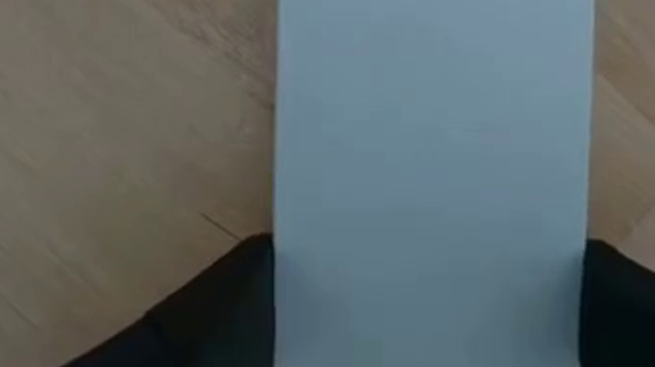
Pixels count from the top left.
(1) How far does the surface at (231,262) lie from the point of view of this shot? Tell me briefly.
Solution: Measured from the camera, the surface at (231,262) is 9.3cm away.
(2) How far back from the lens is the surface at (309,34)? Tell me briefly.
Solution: The depth at the surface at (309,34) is 9.5cm.
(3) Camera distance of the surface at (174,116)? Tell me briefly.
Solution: Measured from the camera, the surface at (174,116) is 10.8cm away.
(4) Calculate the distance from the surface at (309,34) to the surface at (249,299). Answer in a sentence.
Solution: A string stretched from the surface at (309,34) to the surface at (249,299) would measure 4.0cm.
